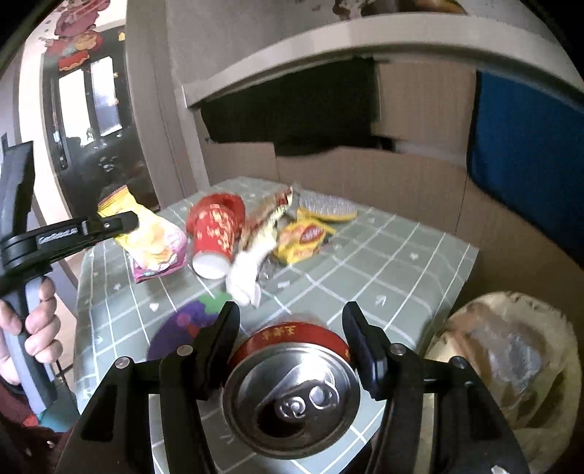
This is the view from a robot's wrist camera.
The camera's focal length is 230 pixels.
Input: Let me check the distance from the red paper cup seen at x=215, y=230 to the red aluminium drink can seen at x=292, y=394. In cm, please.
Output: That's roughly 24.0 centimeters.
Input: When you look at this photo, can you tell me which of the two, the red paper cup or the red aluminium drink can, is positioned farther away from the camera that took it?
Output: The red paper cup is the farther one.
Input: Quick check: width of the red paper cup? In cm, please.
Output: Best guess: 5.2 centimeters.
